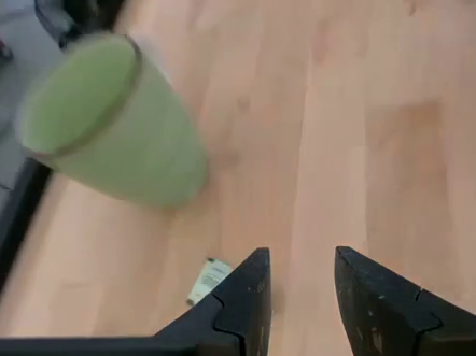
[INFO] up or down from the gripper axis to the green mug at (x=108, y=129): up
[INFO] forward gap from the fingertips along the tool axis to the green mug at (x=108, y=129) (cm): 7.9
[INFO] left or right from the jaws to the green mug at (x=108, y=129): left
